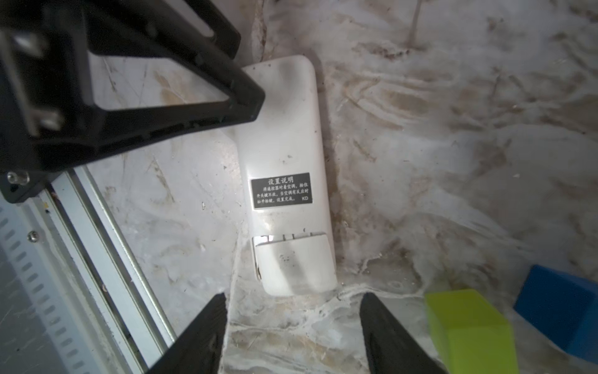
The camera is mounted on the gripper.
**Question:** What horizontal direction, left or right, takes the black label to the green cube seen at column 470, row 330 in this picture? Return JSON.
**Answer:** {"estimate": "right"}

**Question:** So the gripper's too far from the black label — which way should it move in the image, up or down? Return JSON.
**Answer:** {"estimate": "up"}

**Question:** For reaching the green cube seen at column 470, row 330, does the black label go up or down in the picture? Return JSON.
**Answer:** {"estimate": "down"}

